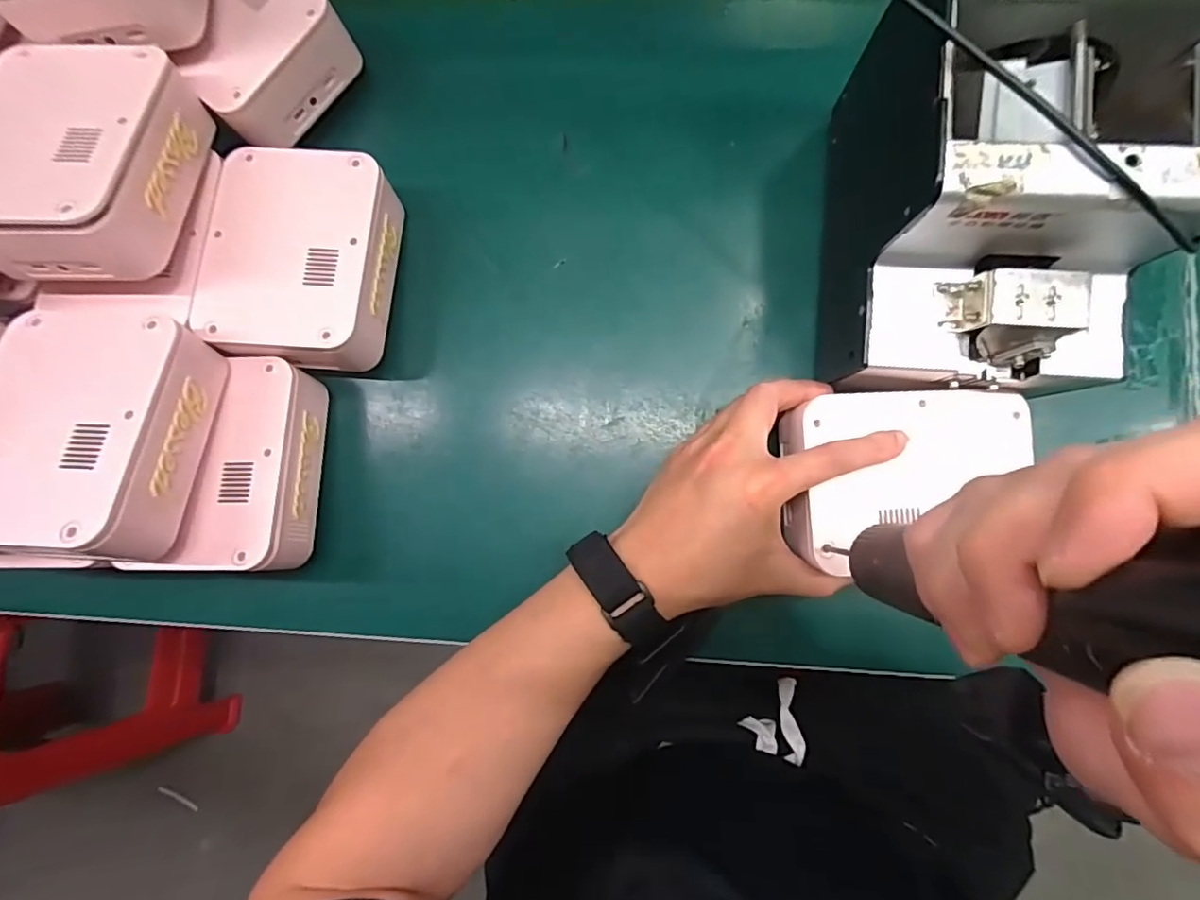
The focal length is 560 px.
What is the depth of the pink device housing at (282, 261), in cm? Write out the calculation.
Edge pixels: (342, 151), (306, 369)
Physical size ~ 14.1 cm
Size in pixels = sqrt((342 - 306)**2 + (369 - 151)**2) = 221 px
Depth = focal length * physical size / size in pixels = 560 * 14.1 / 221 = 35.7 cm
